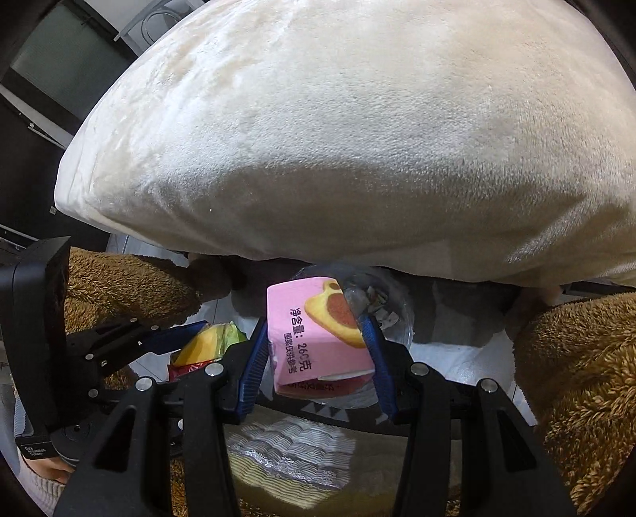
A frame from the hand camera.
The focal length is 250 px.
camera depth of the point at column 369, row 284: 482 mm.
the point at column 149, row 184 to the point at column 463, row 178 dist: 200 mm.
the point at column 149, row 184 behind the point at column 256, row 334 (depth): 46 mm.
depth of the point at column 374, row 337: 98 mm.
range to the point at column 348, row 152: 98 mm.
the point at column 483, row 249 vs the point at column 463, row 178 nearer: The point at column 463, row 178.
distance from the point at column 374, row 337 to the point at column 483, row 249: 101 mm.
